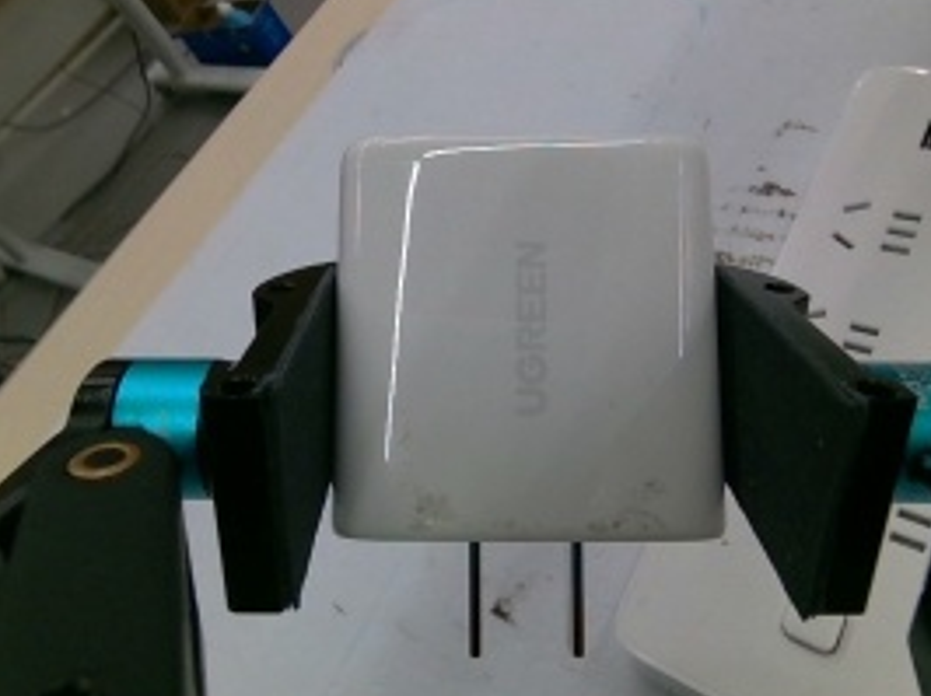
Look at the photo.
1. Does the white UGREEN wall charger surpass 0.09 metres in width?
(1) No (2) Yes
1
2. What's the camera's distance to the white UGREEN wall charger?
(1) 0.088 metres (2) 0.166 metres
1
